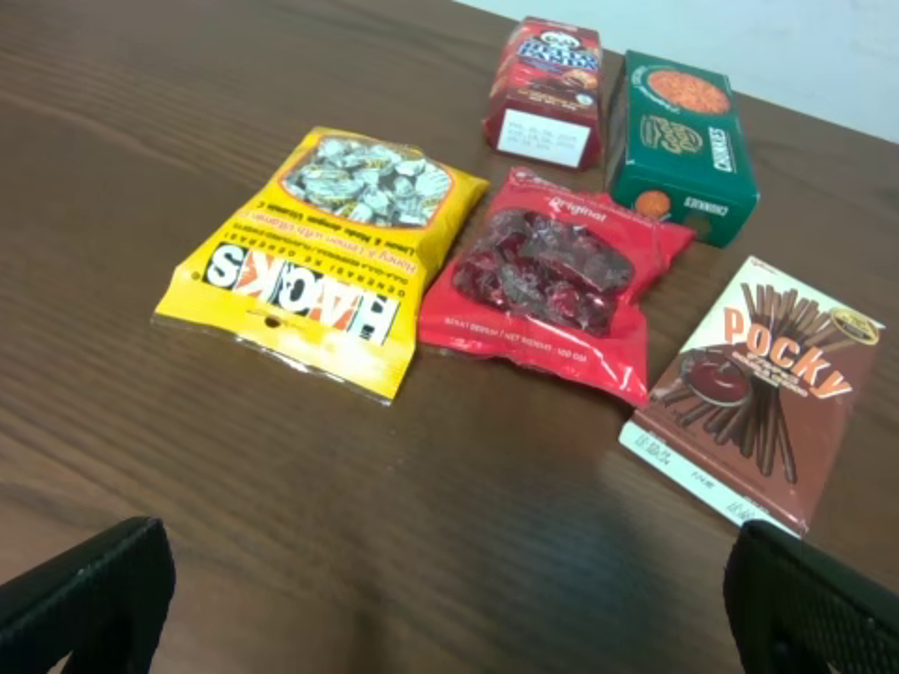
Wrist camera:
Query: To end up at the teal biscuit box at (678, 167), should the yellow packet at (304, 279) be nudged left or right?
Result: Right.
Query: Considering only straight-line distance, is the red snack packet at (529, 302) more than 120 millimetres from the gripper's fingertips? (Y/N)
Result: Y.
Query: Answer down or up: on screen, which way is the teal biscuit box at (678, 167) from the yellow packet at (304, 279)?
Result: Up.
